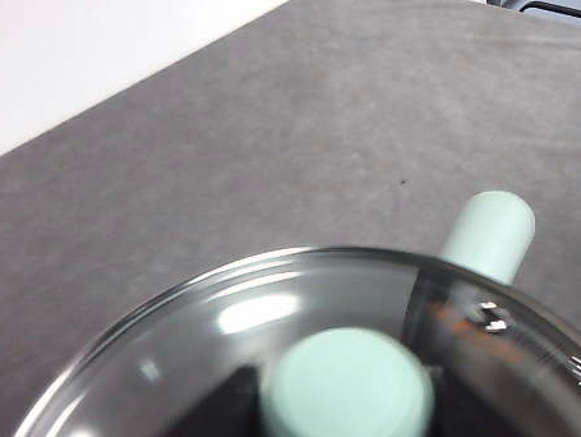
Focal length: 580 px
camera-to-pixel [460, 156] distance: 18.5 inches
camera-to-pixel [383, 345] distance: 4.4 inches
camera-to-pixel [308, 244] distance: 15.7 inches
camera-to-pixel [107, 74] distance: 21.5 inches
